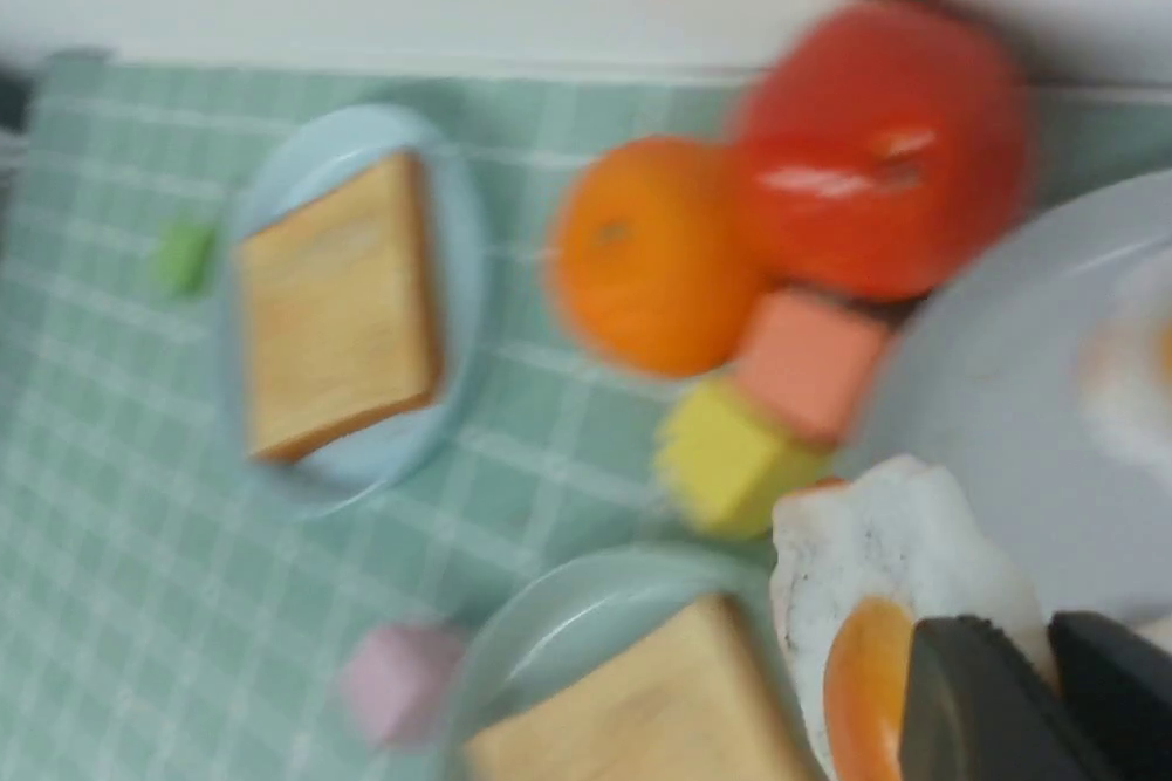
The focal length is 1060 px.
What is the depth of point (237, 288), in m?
0.552
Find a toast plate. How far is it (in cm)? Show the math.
Pixel: (365, 460)
Edge pixels: (350, 107), (350, 501)
Span in pixels = 501 - 107 = 394 px
Real span: about 18.8 cm
Distance = focal length * real span / span in pixels = 1060 * 18.8 / 394 = 50.6 cm
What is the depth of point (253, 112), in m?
0.590
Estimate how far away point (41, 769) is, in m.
0.629
